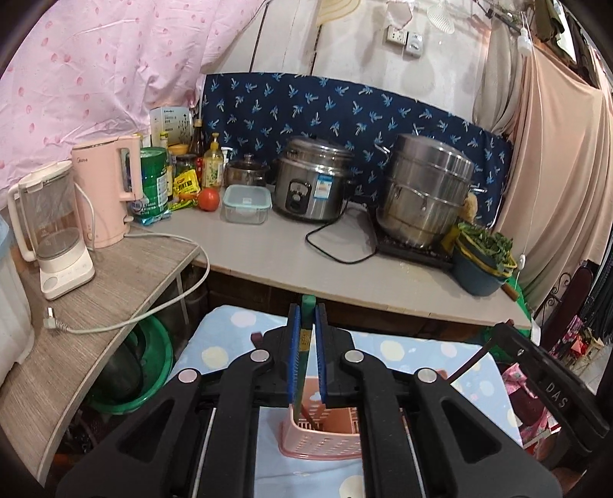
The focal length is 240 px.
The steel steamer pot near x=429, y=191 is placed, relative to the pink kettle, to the right in this shot.
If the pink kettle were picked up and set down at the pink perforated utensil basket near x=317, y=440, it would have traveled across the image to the right.
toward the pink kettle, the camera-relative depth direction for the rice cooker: closer
